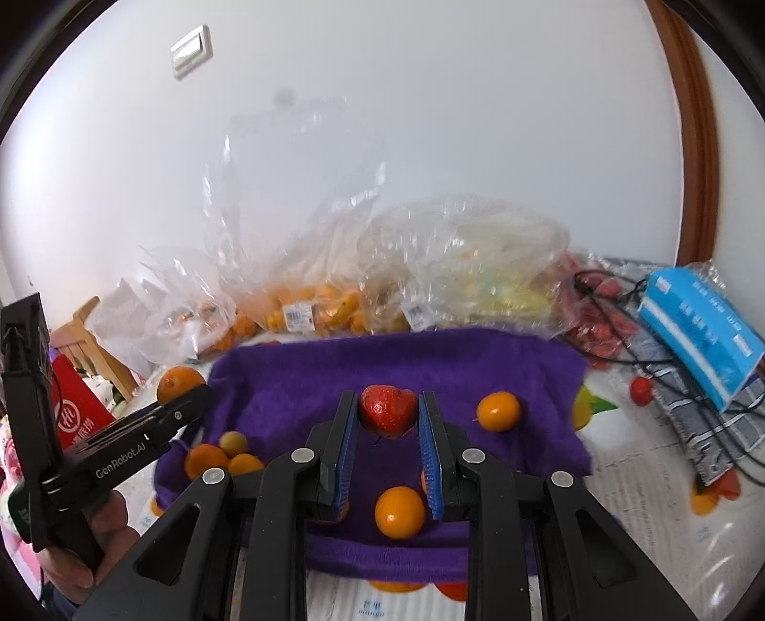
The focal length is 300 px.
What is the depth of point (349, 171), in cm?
24.8
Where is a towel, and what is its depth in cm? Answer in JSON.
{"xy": [397, 363], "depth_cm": 29.4}
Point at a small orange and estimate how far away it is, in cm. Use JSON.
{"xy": [399, 512], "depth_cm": 15.4}
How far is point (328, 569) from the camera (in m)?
0.142
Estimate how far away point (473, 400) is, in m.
0.244
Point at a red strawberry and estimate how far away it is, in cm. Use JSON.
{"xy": [387, 411], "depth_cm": 10.9}
